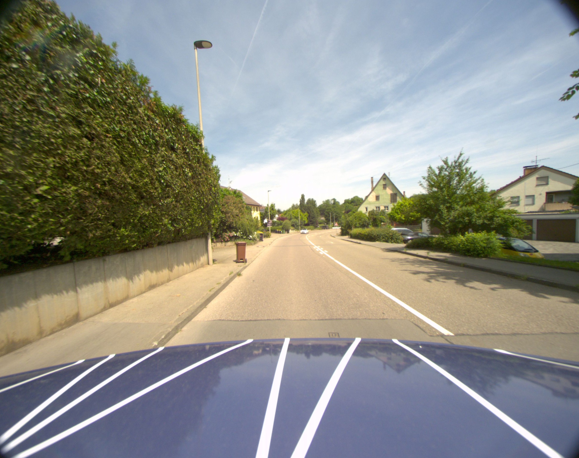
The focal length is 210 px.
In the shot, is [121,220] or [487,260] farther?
[487,260]

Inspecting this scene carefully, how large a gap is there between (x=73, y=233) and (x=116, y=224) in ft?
2.34

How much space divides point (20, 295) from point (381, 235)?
21099 millimetres

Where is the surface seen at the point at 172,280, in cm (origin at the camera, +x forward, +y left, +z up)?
(583, 328, -146)

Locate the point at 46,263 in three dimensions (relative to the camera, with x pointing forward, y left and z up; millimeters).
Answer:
(3186, 3750, -539)

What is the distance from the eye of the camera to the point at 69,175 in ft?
9.13

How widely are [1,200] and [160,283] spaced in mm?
3573

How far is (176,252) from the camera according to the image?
6.09 metres

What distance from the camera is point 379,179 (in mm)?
44529

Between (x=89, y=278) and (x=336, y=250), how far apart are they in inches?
451

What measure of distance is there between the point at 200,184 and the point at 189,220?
120 cm

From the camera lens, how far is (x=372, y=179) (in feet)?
166

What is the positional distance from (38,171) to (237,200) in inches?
822

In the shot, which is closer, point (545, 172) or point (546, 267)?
point (546, 267)

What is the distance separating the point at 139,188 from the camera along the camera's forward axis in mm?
4002

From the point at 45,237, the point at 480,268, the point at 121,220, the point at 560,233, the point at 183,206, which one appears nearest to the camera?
the point at 45,237

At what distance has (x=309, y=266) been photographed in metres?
8.11

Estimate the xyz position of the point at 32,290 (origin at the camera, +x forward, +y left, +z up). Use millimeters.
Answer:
(2627, 3278, -787)

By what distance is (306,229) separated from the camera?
6192cm

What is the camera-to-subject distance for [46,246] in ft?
8.63

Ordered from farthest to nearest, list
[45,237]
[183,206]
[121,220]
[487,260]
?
[487,260], [183,206], [121,220], [45,237]

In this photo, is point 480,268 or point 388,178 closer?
point 480,268

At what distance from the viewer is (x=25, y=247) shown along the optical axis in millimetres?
2411
